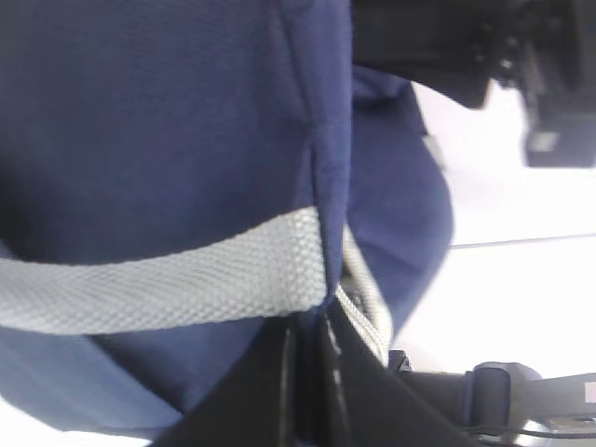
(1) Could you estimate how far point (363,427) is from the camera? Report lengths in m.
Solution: roughly 0.064 meters
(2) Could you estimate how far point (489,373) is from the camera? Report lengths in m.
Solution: roughly 0.503 meters
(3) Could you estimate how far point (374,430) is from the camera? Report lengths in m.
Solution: roughly 0.064 meters
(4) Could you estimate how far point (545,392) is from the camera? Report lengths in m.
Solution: roughly 0.451 meters
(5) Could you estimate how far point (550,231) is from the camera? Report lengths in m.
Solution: roughly 0.773 meters
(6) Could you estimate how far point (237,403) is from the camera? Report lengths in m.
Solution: roughly 0.071 meters
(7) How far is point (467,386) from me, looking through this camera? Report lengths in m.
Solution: roughly 0.514 meters
